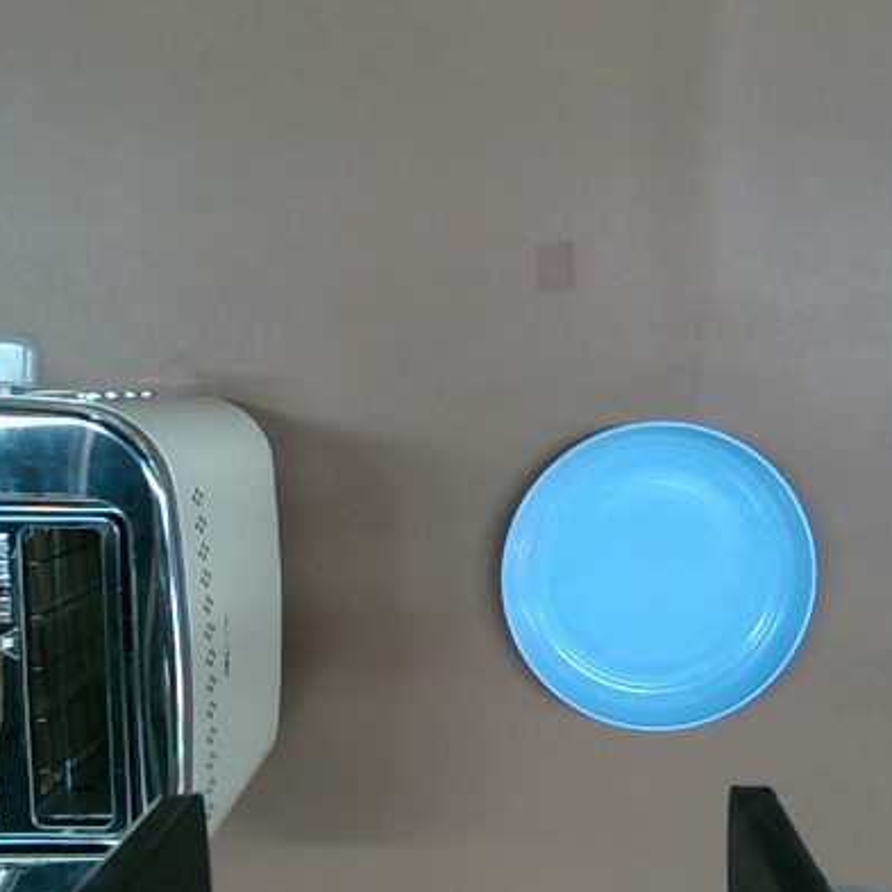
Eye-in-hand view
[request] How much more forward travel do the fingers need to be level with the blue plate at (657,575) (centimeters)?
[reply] about 40.4 centimeters
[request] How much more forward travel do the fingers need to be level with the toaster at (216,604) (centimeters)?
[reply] about 26.9 centimeters
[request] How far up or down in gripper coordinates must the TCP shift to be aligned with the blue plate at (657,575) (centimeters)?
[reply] 3.7 centimeters down
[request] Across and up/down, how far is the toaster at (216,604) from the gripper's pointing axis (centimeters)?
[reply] 14.5 centimeters left; 2.5 centimeters down
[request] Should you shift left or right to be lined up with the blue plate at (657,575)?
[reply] right
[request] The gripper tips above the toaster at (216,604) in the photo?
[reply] no
